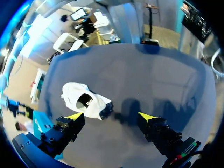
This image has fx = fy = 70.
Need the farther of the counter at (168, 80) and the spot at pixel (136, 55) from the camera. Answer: the spot at pixel (136, 55)
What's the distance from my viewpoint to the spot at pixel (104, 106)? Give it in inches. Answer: 9.6 inches
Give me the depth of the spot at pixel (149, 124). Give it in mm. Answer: 68 millimeters
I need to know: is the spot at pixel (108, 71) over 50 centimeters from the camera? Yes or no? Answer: no
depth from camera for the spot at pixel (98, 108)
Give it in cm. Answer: 21.8 centimeters
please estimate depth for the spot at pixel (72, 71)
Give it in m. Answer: 0.449 meters
